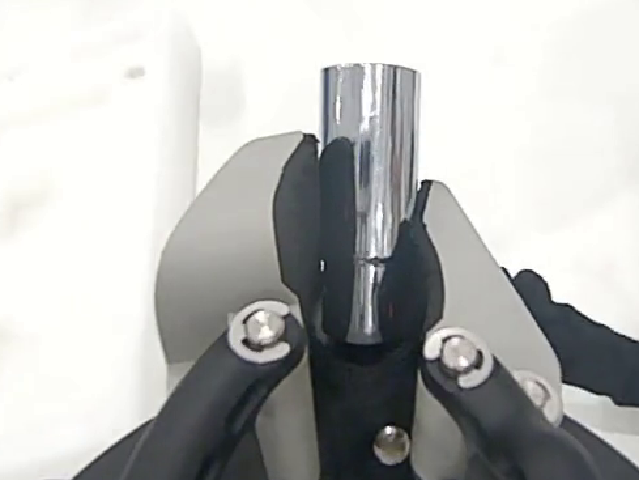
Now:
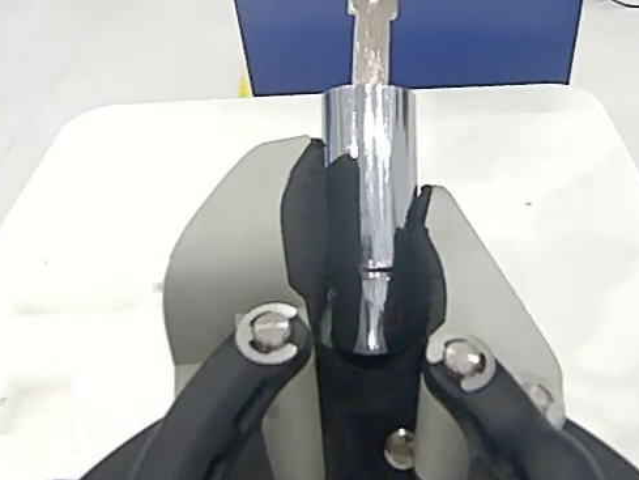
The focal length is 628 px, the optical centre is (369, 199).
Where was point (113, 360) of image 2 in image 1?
[98, 151]
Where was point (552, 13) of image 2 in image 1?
out of view
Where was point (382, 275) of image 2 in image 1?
moved
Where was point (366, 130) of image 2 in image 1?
moved
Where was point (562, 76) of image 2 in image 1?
out of view
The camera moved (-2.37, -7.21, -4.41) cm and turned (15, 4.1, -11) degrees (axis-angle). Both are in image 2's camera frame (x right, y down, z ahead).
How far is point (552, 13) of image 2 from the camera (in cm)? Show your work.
Same point in image 1: out of view, so can't triangulate
Estimated depth: about 71.8 cm
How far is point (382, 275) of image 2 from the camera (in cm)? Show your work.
Same point in image 1: it moved, so can't triangulate
Estimated depth: about 11.3 cm
